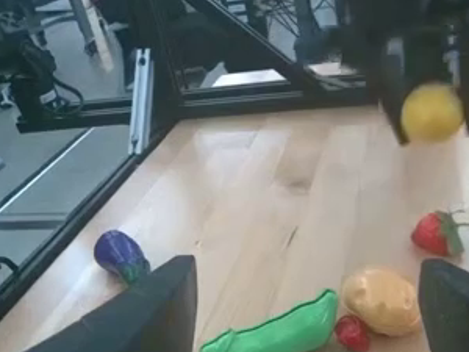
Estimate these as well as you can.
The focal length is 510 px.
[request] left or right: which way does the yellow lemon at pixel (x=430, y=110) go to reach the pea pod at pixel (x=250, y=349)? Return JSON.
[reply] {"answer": "left"}
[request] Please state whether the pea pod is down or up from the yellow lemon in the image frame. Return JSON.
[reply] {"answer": "down"}
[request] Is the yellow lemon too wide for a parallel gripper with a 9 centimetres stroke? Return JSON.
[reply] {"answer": false}
